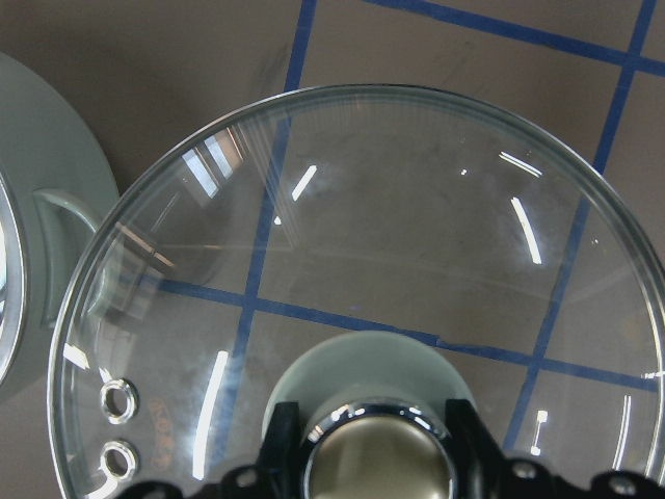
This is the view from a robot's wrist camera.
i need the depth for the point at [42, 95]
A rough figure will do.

Approximately 296 mm.

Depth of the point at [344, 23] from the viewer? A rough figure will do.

Approximately 341 mm.

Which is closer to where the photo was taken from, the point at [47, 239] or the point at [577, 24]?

The point at [47, 239].

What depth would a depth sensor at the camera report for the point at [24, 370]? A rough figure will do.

Approximately 264 mm.

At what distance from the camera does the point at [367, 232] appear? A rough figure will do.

Approximately 321 mm.

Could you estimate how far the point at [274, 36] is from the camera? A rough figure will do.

Approximately 342 mm.

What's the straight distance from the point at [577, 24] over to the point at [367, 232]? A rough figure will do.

Approximately 213 mm.

